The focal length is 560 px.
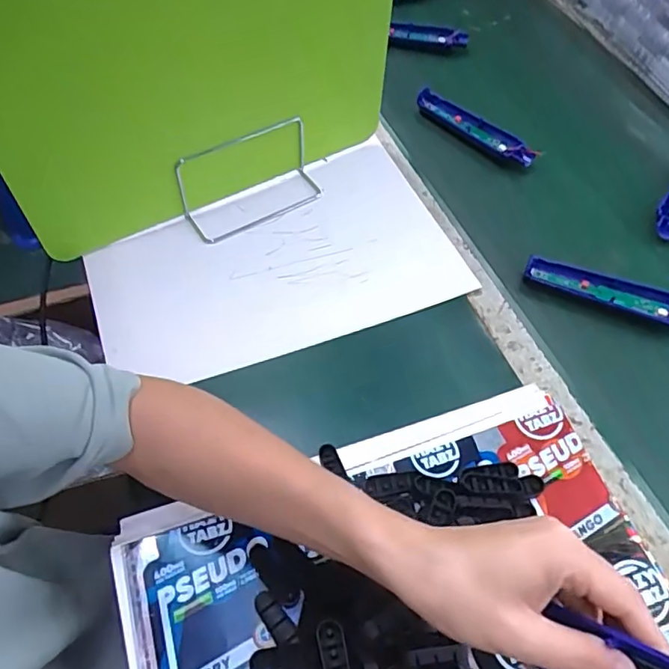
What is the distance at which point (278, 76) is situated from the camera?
481 millimetres

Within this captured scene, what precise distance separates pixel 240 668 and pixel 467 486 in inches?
8.01

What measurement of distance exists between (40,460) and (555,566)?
0.30 meters

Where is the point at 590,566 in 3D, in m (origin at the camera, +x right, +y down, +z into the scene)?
(0.126, 0.114, 0.276)

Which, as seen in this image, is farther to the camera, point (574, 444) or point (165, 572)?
point (574, 444)

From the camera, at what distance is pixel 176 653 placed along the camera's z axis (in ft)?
1.25

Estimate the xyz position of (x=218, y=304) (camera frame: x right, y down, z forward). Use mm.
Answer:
(-129, -33, 627)

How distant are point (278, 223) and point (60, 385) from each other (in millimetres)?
326

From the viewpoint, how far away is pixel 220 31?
1.109ft

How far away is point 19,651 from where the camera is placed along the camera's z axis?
0.35 metres

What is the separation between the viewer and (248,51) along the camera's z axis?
0.40 m

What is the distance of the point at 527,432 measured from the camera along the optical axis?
0.47m

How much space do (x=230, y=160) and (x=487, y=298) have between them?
31.6 centimetres

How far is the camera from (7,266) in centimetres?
169.6

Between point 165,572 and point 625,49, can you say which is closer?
point 165,572

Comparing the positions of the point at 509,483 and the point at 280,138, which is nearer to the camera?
the point at 509,483

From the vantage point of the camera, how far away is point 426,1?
930 mm

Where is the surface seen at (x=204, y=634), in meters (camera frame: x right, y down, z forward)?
(-0.089, 0.207, 0.388)

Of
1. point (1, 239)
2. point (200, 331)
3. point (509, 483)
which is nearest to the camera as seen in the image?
point (509, 483)

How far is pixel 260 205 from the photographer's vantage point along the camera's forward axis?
63.0cm

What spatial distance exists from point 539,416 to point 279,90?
36.9cm

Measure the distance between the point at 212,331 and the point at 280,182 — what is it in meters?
0.19

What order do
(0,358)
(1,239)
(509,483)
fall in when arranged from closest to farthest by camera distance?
(0,358)
(509,483)
(1,239)
